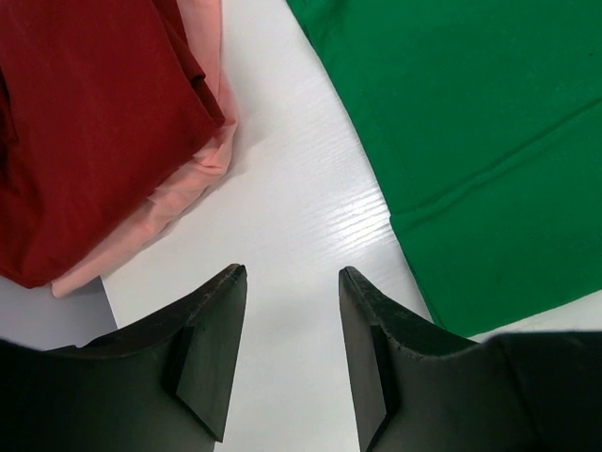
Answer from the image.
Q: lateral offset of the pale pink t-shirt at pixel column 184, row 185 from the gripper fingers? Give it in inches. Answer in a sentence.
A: Laterally, the pale pink t-shirt at pixel column 184, row 185 lies away from the gripper tips by 3.2 in left.
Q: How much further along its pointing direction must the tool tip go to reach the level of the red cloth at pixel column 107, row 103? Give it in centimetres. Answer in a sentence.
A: Moving straight along its axis, the tool tip reaches the level of the red cloth at pixel column 107, row 103 after 13.4 cm.
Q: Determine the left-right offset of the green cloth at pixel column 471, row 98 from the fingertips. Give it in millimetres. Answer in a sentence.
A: Measured sideways from the fingers, the position of the green cloth at pixel column 471, row 98 is 104 mm right.
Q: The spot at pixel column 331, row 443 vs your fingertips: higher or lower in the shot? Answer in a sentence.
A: In the shot, the spot at pixel column 331, row 443 appears lower than the fingertips.
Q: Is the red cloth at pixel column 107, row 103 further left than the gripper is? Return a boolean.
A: true
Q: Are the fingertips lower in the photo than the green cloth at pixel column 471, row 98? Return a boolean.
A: True.
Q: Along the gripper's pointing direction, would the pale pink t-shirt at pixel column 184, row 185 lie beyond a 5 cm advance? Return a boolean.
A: true
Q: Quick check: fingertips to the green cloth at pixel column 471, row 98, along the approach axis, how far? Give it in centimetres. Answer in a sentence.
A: Along the gripper's pointing direction, the green cloth at pixel column 471, row 98 lies ahead of the fingertips by 11.2 cm.
